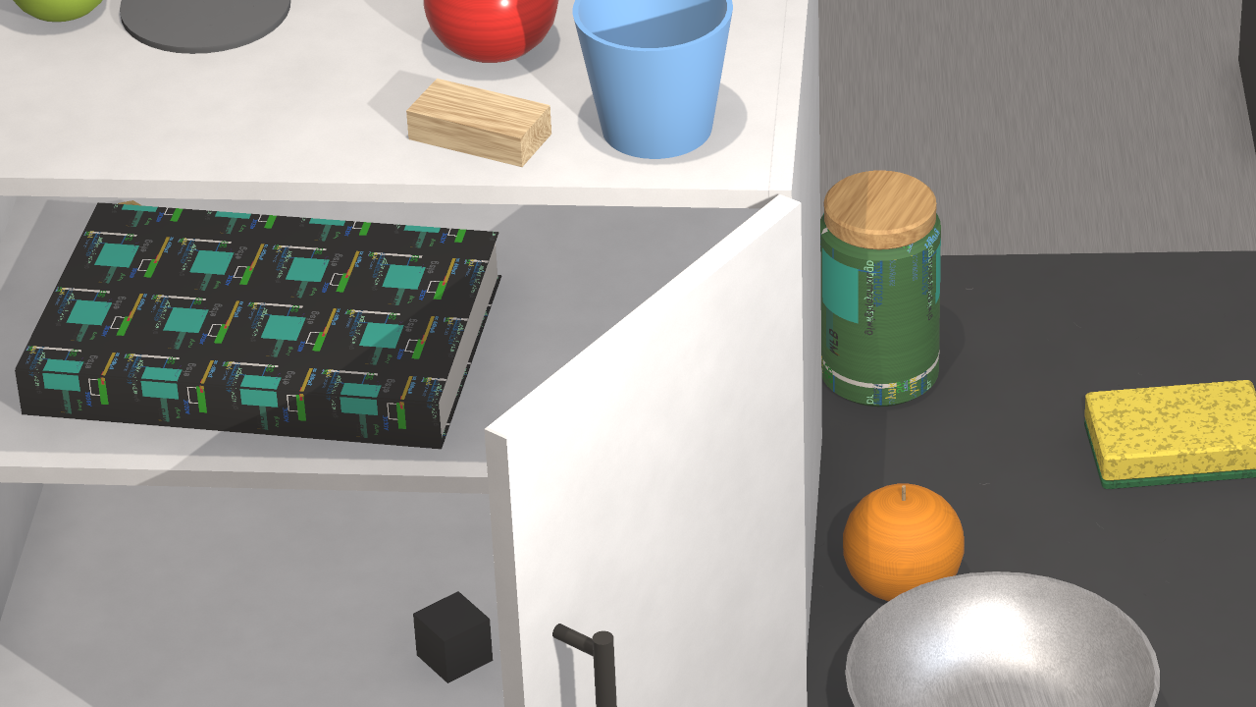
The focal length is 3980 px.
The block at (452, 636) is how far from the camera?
About 7.8 ft
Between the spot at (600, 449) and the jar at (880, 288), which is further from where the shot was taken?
The jar at (880, 288)
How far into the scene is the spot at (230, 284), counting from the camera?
About 7.6 ft
